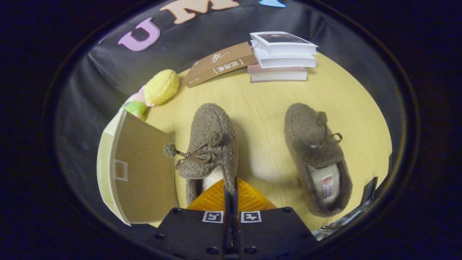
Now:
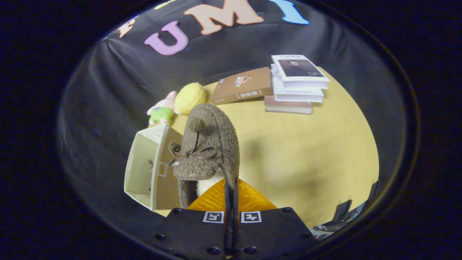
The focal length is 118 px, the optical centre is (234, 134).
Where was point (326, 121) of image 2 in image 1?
[325, 88]
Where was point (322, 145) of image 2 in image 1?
[330, 114]
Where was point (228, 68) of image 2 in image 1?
[203, 54]
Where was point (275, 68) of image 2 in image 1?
[255, 42]
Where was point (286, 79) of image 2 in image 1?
[270, 44]
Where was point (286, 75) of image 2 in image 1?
[269, 42]
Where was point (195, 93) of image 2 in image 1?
[166, 78]
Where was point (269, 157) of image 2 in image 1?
[268, 136]
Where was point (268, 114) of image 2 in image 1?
[255, 85]
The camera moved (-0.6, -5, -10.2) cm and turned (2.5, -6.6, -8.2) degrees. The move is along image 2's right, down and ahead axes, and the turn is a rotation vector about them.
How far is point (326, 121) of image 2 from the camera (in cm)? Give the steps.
In image 1: (325, 88)
Lens distortion: too large to triangulate
Depth by eye ~ 31.7 cm
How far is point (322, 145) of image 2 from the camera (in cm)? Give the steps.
In image 1: (330, 114)
Lens distortion: too large to triangulate
Depth by eye ~ 28.6 cm
